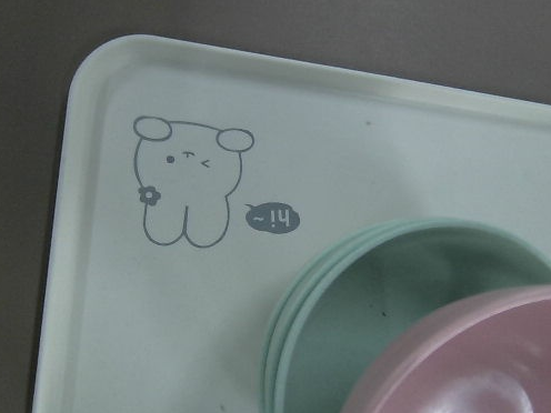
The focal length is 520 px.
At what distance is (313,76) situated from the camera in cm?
27.5

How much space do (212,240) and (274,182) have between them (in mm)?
44

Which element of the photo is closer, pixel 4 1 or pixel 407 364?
pixel 407 364

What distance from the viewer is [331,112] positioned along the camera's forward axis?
10.99 inches

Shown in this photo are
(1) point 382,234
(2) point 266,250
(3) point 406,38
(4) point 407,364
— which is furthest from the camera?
(3) point 406,38

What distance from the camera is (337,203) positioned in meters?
0.277

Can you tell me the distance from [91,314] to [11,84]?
0.116m

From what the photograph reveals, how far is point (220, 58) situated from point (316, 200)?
0.087 metres

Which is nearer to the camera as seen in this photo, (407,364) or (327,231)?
(407,364)

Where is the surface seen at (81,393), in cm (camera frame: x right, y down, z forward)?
(-9.3, 9.0, 24.7)

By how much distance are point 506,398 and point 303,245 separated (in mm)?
118

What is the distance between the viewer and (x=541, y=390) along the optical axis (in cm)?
20.5

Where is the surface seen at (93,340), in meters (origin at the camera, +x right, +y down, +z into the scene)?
(-0.088, 0.065, 0.249)

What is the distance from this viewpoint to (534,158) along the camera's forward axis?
0.301m

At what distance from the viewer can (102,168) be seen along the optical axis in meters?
0.256

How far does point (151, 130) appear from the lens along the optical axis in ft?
0.856

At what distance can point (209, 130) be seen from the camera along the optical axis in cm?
26.7

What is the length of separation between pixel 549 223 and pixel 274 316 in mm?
173

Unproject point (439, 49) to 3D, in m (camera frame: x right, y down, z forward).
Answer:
(0.092, -0.089, 0.294)

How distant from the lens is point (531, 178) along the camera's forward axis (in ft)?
0.984

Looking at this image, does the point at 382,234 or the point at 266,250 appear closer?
the point at 382,234

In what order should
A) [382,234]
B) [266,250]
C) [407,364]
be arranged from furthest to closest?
1. [266,250]
2. [382,234]
3. [407,364]

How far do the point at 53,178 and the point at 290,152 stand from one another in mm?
117
